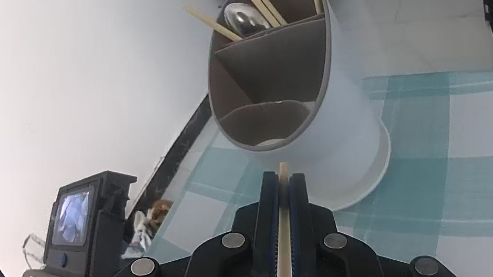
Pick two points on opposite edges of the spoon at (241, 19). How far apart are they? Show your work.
True span ≈ 3.0 cm
Edge pixels: (227, 27), (259, 11)
Span in the image = √((259 − 227)² + (27 − 11)²) = 36 px
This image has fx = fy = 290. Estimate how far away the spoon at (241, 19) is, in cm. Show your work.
Depth = focal length × true span / span in the image = 290 × 3.0 / 36 = 24.2 cm
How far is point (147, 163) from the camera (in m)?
1.052
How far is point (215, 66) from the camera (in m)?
0.235
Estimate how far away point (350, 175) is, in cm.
21.5
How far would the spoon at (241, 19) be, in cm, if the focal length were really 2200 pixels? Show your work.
Depth = focal length × true span / span in the image = 2200 × 3.0 / 36 = 183.3 cm
